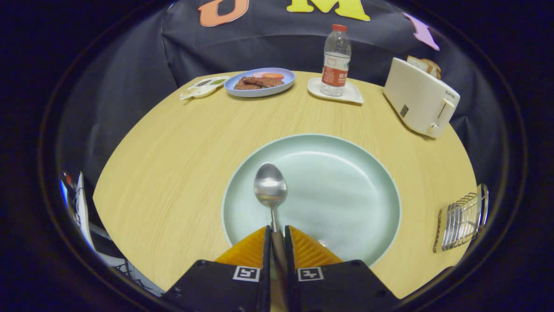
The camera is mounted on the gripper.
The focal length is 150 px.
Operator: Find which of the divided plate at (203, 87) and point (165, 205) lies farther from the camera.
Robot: The divided plate at (203, 87).
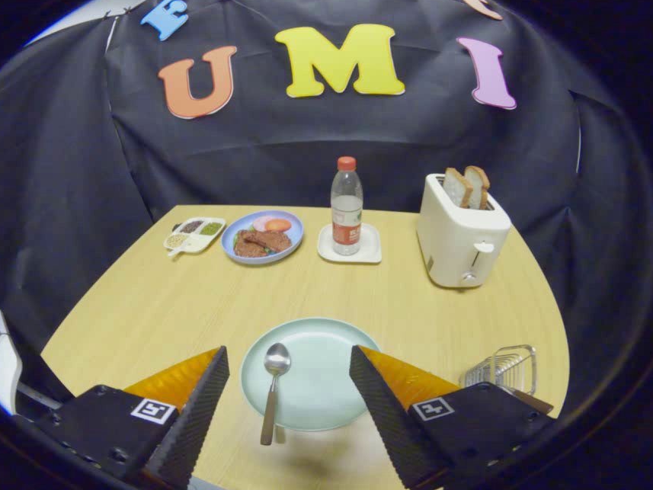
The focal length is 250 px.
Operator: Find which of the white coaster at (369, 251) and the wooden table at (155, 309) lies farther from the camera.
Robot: The white coaster.
